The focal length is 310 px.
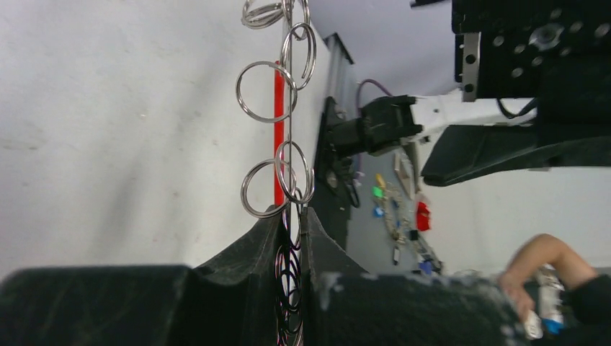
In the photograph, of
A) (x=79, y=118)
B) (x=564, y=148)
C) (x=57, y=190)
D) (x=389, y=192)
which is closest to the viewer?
(x=564, y=148)

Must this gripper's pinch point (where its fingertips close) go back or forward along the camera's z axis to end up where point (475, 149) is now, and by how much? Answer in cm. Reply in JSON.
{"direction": "forward", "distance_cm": 3.1}

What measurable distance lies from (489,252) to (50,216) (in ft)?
8.62

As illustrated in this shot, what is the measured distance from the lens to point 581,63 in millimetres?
175

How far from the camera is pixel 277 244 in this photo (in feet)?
0.32

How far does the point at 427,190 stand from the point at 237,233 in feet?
8.38

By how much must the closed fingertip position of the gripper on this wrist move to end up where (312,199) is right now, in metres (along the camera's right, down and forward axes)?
(0.018, 0.017, 0.324)

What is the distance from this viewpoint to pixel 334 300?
3.1cm

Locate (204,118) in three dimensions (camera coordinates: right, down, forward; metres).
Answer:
(-0.105, -0.061, 0.328)

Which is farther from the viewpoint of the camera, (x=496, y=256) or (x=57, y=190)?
(x=496, y=256)

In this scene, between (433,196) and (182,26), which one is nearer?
(182,26)

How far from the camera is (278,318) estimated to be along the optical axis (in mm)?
101

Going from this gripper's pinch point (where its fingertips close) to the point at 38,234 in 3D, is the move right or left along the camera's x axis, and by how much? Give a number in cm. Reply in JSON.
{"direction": "left", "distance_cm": 15.8}

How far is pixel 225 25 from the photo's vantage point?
1.285 ft

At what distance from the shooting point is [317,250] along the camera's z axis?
8.9 centimetres

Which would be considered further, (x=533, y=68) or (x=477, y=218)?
(x=477, y=218)

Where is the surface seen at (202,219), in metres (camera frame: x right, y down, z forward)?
(-0.097, 0.041, 0.297)

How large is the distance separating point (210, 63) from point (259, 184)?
0.15m

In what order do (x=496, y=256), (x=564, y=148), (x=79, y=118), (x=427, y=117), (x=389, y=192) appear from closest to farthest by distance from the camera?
1. (x=564, y=148)
2. (x=79, y=118)
3. (x=427, y=117)
4. (x=389, y=192)
5. (x=496, y=256)

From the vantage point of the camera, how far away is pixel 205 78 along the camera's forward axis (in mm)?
342

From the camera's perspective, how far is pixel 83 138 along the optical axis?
22.4cm

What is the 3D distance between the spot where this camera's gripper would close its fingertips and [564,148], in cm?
16.1

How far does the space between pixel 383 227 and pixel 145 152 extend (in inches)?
22.78

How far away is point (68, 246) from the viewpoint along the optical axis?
0.20 m

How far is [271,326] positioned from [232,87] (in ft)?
1.10

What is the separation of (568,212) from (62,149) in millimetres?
2702

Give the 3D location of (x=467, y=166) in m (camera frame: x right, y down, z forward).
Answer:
(0.090, -0.006, 0.170)
